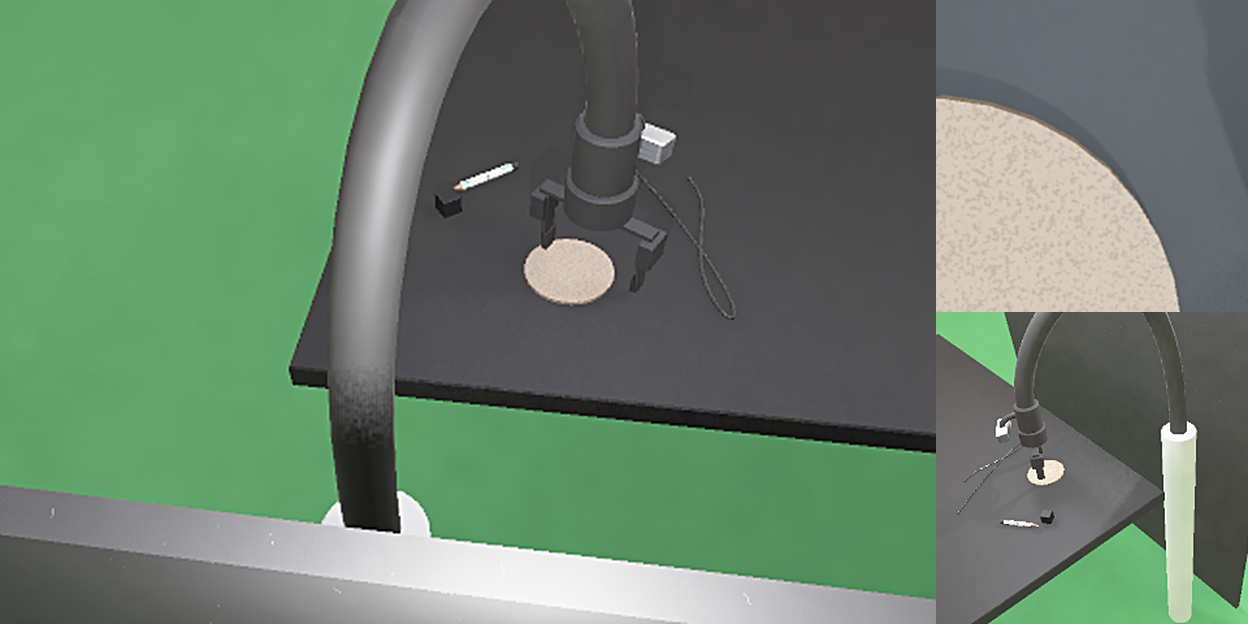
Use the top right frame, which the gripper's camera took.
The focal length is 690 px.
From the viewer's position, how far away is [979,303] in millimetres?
131

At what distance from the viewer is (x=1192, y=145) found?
131 mm

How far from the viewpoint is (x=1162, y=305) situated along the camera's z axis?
13.4 cm

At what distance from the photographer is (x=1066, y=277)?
0.432ft

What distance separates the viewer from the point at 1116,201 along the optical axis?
12.9 cm

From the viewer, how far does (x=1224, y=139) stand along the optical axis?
131 mm

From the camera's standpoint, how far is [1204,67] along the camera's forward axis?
5.03 inches
